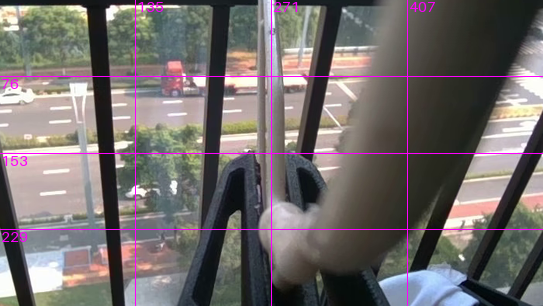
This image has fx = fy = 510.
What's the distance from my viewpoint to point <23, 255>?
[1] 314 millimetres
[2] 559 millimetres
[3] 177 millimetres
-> [2]
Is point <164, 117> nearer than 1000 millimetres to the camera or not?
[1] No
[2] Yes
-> [2]
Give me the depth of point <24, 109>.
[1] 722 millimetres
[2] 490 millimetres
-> [2]
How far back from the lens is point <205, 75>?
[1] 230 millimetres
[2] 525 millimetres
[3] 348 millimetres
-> [2]
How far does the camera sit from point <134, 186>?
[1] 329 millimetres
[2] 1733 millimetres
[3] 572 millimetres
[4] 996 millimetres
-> [3]
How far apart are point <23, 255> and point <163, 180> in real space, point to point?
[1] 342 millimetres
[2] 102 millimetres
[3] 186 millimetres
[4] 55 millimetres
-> [3]
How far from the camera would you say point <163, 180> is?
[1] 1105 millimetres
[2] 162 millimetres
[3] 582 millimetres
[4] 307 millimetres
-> [3]
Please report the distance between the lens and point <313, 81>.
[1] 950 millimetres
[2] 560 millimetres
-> [2]
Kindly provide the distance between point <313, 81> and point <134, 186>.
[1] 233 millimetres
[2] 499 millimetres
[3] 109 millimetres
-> [1]
